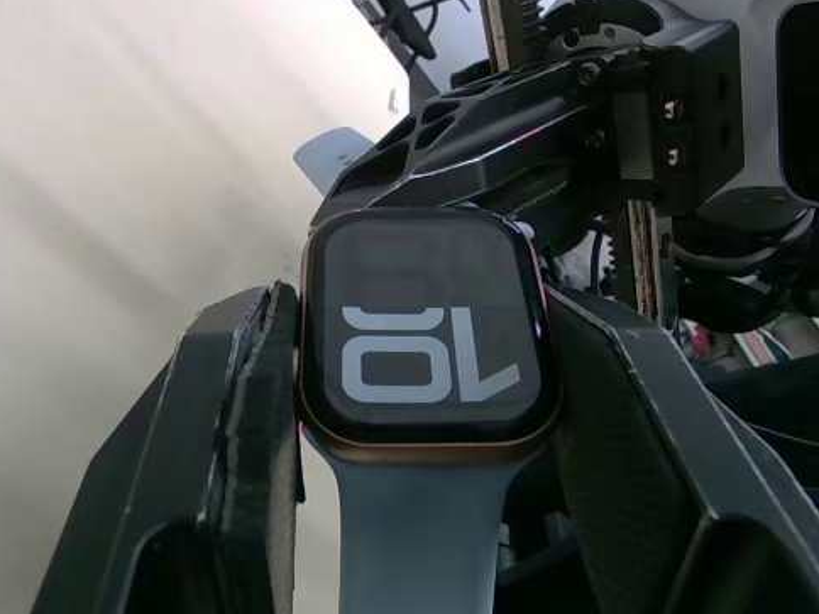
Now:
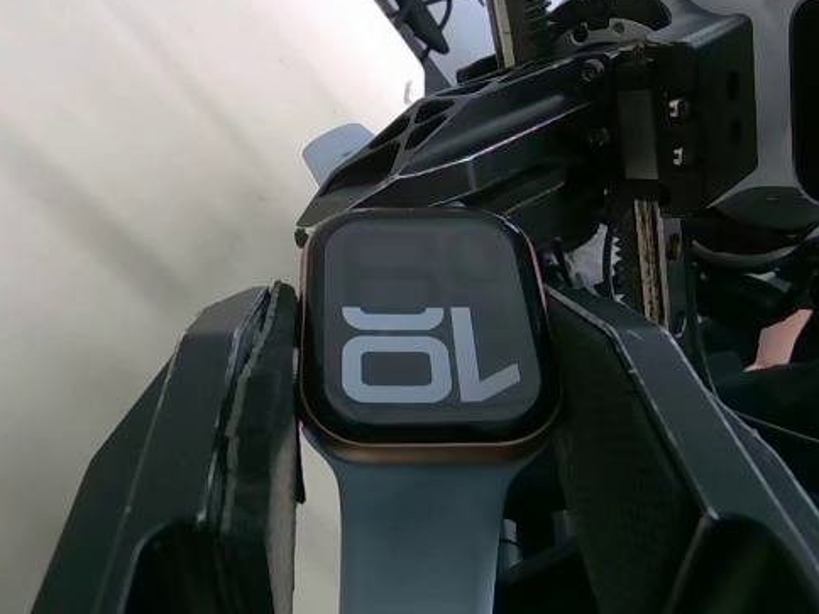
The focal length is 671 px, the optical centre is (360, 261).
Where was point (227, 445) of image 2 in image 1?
on the gripper
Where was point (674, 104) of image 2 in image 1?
moved
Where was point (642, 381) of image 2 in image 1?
on the gripper
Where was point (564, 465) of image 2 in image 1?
on the gripper
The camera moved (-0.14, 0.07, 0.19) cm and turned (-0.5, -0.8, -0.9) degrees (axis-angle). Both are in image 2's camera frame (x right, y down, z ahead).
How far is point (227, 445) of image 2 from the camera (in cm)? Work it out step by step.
Same point in image 1: it moves with the camera, so can't triangulate
Depth ≈ 6.5 cm
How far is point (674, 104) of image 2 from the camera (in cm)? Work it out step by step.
Same point in image 1: it moved, so can't triangulate
Depth ≈ 13.8 cm
